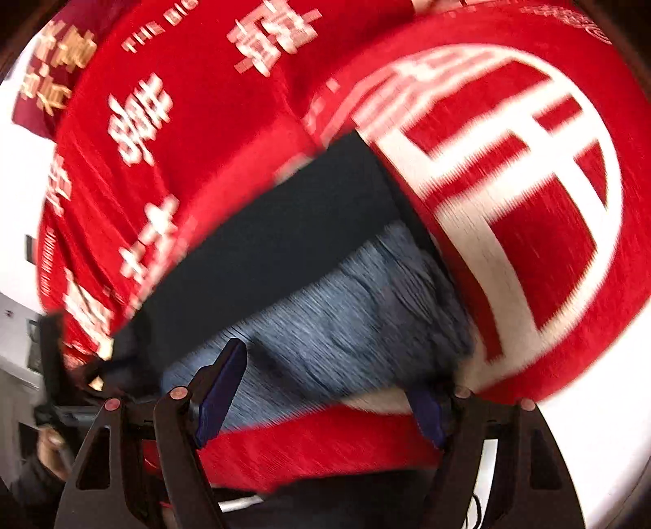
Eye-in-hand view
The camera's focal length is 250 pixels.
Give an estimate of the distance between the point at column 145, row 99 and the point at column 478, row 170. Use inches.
About 23.9 in apart.
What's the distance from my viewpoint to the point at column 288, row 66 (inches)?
It's 13.2 in away.
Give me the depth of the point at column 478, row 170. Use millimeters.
Approximately 101 mm.
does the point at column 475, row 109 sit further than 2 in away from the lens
Yes
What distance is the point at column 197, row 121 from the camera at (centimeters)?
Somewhere near 38.4 cm.
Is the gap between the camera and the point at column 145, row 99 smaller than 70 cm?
Yes
